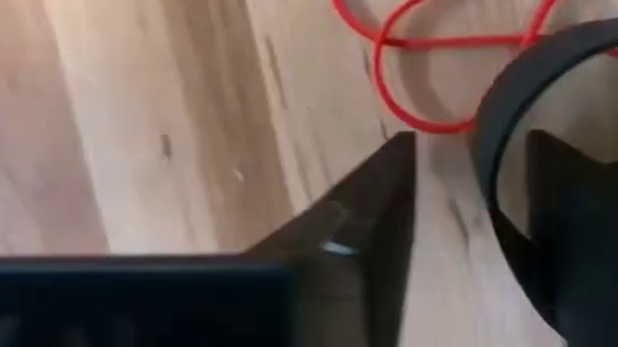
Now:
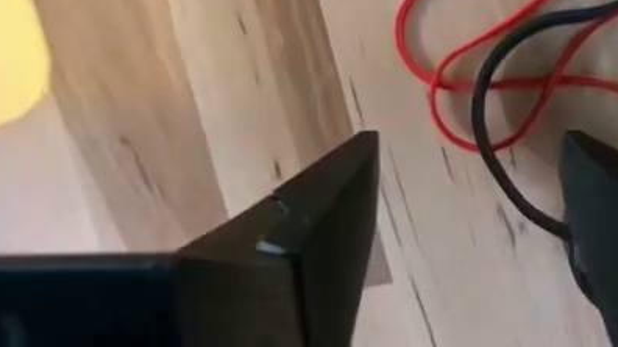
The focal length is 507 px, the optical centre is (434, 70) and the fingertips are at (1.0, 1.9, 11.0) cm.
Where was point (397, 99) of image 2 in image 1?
[326, 58]
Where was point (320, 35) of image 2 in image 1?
out of view
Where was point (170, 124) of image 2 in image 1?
[22, 83]
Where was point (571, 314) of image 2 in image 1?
[531, 329]
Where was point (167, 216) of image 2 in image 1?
[15, 206]
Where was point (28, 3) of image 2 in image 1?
out of view
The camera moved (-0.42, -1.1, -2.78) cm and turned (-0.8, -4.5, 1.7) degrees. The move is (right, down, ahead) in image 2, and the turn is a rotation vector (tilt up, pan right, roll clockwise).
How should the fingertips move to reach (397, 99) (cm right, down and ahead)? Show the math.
Same point in image 1: (326, 58)
Lens distortion: small
With the camera's turn undone = (326, 58) rotated by (0.8, 4.5, -1.7) degrees = (367, 54)
Parallax in y = 54 - 99 = -45 px
Pixels from centre = 54 - 70 = -16 px
Depth = (focal length × move down - pixels from centre × move ahead) / parallax = (507 × (-1.1) - (-16) × (-2.78)) / (-45) = (-557.7 - 44.48) / (-45) = -602.18 / (-45) = 13.4 cm
Right of the camera = (x - centre x) × depth / focal length = (397 - 434) × 13.4 / 507 = -1.0 cm
Down from the camera = (y - centre y) × depth / focal length = (99 - 70) × 13.4 / 507 = 0.8 cm
Offset = (right, down, depth) - fingertips = (-1.0, 0.8, 13.4) - (1.0, 1.9, 11.0) = (-2.0, -1.1, 2.4) cm
Between the fingers? no
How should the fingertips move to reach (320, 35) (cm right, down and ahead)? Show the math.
Same point in image 1: out of view, so can't triangulate
Depth by eye ≈ 13.2 cm
Right of the camera = (x - centre x) × depth / focal length = (320 - 434) × 13.2 / 507 = -3.0 cm
Down from the camera = (y - centre y) × depth / focal length = (35 - 70) × 13.2 / 507 = -0.9 cm
Offset = (right, down, depth) - fingertips = (-3.0, -0.9, 13.2) - (1.0, 1.9, 11.0) = (-4.0, -2.8, 2.2) cm
Between the fingers? no
